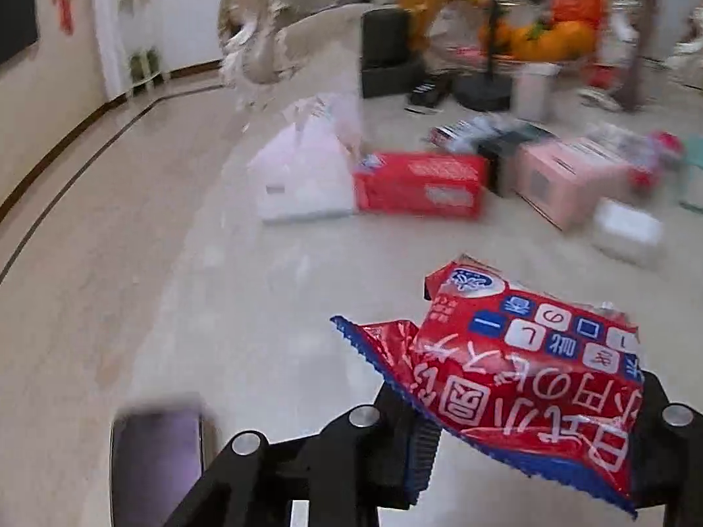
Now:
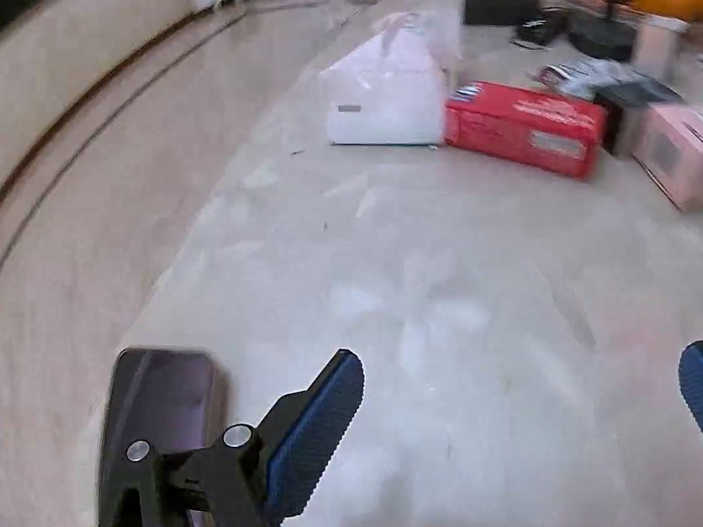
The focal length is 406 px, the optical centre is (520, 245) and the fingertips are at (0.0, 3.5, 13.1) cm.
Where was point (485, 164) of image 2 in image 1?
[393, 220]
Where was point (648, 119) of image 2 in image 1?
[522, 160]
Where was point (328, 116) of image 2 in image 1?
[259, 198]
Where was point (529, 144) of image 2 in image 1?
[426, 199]
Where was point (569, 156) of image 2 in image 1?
[461, 204]
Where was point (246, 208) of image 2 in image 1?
[202, 286]
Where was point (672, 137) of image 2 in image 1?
[543, 171]
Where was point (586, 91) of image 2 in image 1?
[470, 146]
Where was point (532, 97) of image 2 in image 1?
[424, 159]
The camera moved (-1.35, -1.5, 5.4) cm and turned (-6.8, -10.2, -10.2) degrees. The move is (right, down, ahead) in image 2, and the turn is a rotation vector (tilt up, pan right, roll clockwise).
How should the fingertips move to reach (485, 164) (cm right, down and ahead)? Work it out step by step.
In image 1: (393, 220)
Lens distortion: small
Corrected for the turn = (393, 220) rotated by (6.8, 10.2, 10.2) degrees = (478, 158)
Parallax in x = 478 - 485 = -7 px, too small to triangulate
Estimated depth: about 27.9 cm
Right of the camera = (x - centre x) * depth / focal length = (485 - 520) * 27.9 / 406 = -2.4 cm
Down from the camera = (y - centre y) * depth / focal length = (164 - 245) * 27.9 / 406 = -5.6 cm
From the fingertips = (right, down, depth) - fingertips = (-2.4, -5.6, 27.9) - (0.0, 3.5, 13.1) = (-2.4, -9.1, 14.8) cm
If I closed now, would that point be between the fingertips? no
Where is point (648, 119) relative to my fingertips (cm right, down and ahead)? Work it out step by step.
In image 1: (522, 160)
Lens distortion: too large to triangulate
Estimated depth: about 27.9 cm
Right of the camera: about 9.5 cm
Down from the camera: about -9.3 cm
From the fingertips = (right, down, depth) - fingertips = (9.5, -9.3, 27.9) - (0.0, 3.5, 13.1) = (9.5, -12.8, 14.8) cm
If I closed now, would that point be between the fingertips? no
